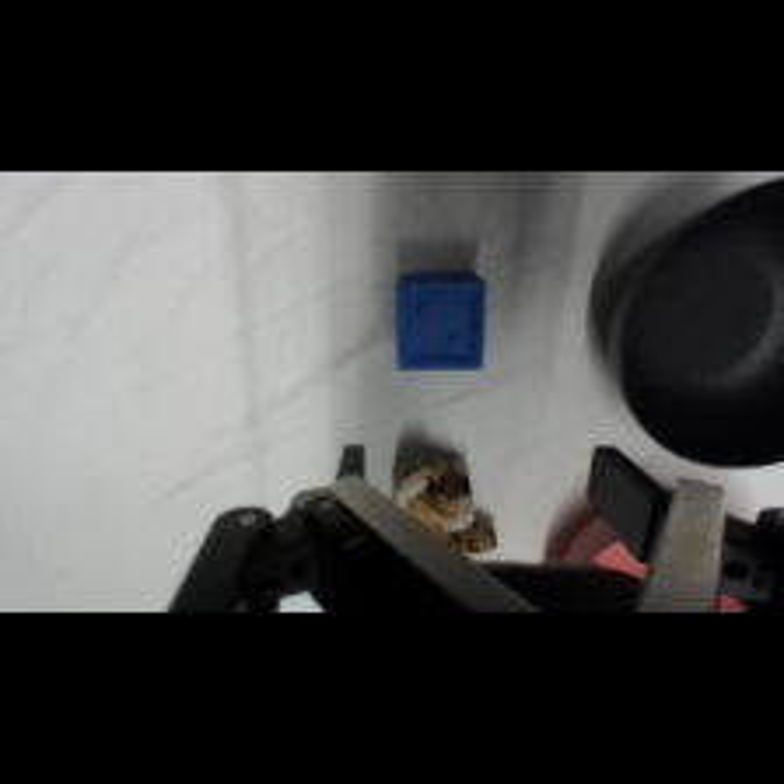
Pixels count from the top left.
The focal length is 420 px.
**distance camera the blue cube located at (x=439, y=316)
A. 268 mm B. 525 mm**
A

**Give me the width of the blue cube located at (x=439, y=316), please.
A. 37 mm B. 53 mm**
B

